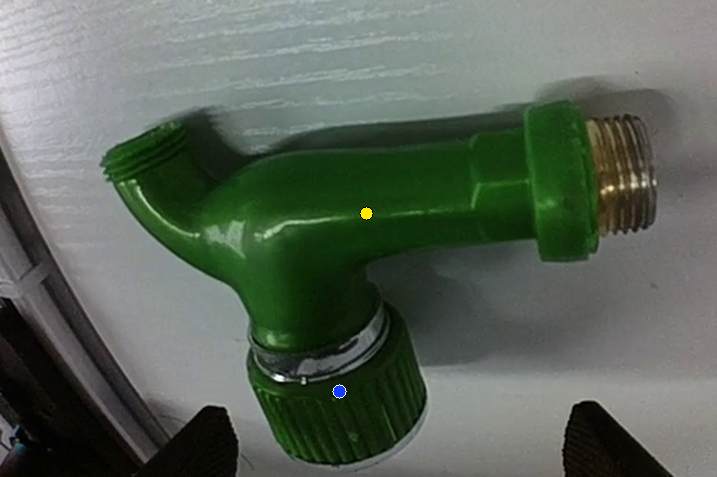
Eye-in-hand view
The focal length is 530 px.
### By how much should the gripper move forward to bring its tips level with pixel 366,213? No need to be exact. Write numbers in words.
twelve millimetres

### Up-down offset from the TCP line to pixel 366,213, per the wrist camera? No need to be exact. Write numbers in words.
forty-three millimetres up

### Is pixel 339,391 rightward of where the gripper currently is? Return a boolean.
false

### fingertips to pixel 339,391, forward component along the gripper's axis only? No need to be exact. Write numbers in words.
five millimetres

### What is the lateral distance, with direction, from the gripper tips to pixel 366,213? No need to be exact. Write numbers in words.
eight millimetres to the left

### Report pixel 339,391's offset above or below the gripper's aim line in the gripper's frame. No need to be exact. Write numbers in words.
six millimetres up

